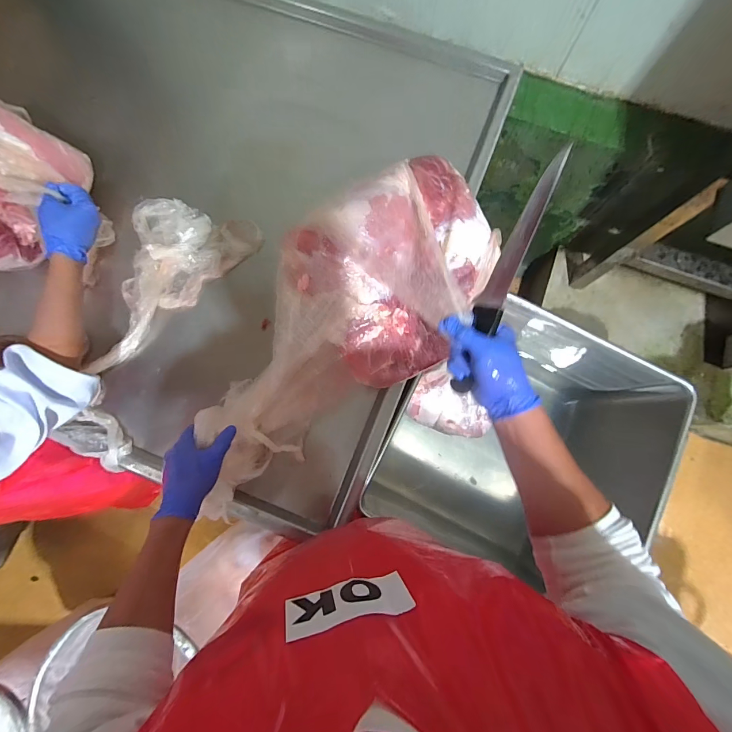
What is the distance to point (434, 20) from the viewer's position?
37.37 inches

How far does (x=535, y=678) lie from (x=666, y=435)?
1015 mm

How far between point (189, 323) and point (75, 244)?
0.227 m

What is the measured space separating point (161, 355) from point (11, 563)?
1304 millimetres

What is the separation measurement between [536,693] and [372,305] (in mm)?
471

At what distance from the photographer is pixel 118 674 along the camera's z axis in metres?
0.366

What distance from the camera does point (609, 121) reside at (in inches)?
38.76

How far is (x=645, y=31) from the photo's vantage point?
0.813m

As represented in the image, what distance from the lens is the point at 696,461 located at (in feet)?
4.598

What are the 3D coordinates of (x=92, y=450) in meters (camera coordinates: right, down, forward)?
(-0.503, 0.155, 0.660)

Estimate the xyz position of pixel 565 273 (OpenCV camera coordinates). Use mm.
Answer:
(777, -360, 1395)

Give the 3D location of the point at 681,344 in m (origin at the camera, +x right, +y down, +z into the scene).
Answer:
(1.200, -0.080, 1.360)

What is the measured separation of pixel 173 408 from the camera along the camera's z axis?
750 mm

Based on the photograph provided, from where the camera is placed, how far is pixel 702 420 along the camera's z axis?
51.52 inches

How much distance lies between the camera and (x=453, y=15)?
0.931 metres

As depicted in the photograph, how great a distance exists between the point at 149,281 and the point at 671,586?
2.025 meters

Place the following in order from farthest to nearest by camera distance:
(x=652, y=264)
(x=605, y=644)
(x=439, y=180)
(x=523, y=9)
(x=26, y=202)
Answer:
(x=652, y=264), (x=523, y=9), (x=26, y=202), (x=439, y=180), (x=605, y=644)

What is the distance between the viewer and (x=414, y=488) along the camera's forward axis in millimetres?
1221

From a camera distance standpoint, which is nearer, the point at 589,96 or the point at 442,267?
the point at 442,267

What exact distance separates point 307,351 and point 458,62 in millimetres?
797

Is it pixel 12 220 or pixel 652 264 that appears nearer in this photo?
pixel 12 220

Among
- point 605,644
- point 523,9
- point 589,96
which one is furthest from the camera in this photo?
point 589,96

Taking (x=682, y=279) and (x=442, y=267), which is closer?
(x=442, y=267)
